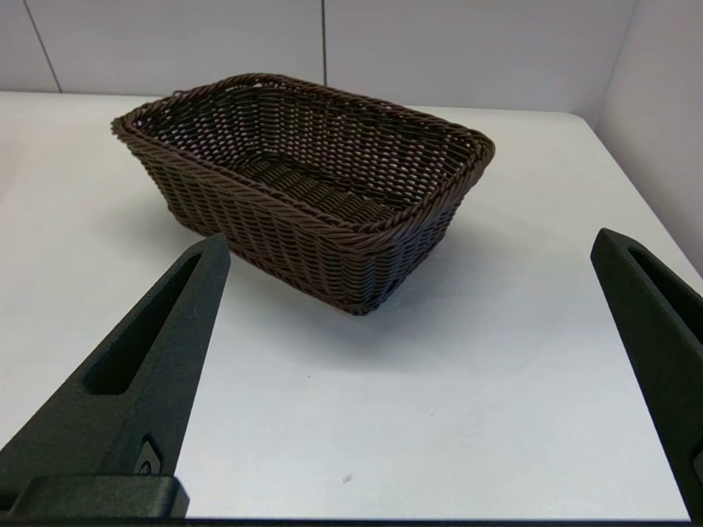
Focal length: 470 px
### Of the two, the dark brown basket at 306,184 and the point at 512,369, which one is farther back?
The dark brown basket at 306,184

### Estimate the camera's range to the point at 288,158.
54.3 centimetres

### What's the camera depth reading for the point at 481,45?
65.0 centimetres

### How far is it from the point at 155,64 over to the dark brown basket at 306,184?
36.9 centimetres

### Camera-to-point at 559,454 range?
28.6 centimetres

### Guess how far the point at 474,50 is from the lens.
65.4 centimetres

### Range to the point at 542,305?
39.0 centimetres

